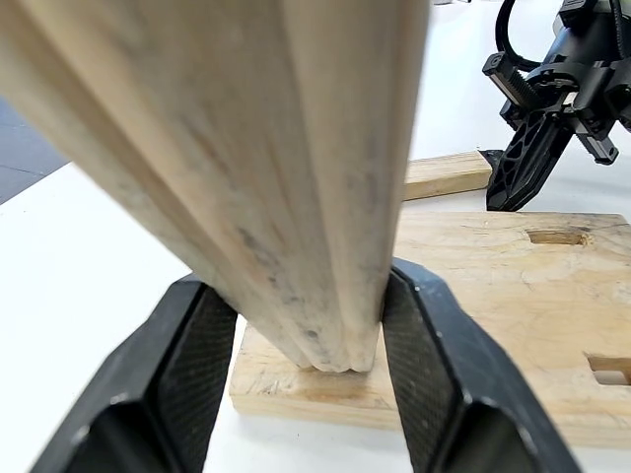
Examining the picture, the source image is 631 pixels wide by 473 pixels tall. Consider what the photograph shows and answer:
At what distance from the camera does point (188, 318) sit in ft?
0.20

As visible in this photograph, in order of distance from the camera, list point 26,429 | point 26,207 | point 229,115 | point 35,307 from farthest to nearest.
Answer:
point 26,207, point 35,307, point 26,429, point 229,115

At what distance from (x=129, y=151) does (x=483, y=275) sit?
16.0cm

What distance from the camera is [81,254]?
24.3 cm

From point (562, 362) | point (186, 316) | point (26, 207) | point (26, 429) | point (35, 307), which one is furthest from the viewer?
point (26, 207)

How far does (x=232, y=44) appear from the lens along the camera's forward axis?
3.1 cm

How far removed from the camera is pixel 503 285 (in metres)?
0.15

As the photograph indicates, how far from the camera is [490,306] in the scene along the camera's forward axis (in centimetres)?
13.8

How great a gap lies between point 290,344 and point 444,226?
0.439ft

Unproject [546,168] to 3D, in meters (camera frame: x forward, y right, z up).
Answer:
(0.215, 0.167, 0.061)

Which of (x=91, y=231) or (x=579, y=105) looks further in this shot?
(x=91, y=231)

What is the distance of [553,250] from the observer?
0.16 m

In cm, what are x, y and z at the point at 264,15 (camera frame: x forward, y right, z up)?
(3.0, -0.5, 2.4)

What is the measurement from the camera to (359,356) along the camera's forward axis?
0.336ft

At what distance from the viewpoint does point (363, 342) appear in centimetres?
9.3

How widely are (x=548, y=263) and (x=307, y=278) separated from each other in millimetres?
152

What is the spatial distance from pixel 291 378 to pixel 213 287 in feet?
0.23

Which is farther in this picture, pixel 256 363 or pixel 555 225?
pixel 555 225

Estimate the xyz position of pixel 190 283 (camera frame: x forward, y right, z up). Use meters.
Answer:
(0.070, -0.029, -0.007)

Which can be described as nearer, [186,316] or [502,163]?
[186,316]

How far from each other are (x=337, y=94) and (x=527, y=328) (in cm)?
13.8

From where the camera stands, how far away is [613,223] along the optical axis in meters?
0.17

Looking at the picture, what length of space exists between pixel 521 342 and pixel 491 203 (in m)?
0.15
